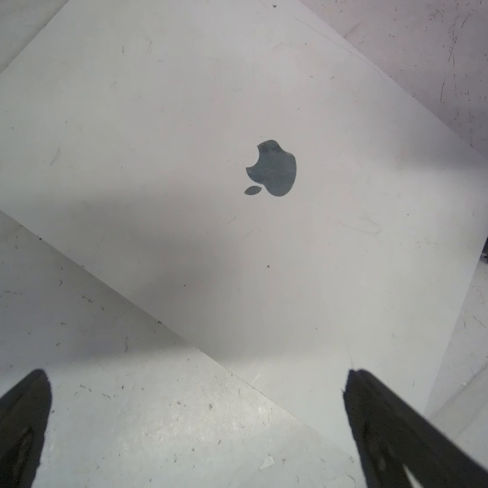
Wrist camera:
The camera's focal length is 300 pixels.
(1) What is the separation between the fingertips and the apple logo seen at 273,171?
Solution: Approximately 12.3 cm.
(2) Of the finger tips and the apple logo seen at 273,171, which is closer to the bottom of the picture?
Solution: The finger tips.
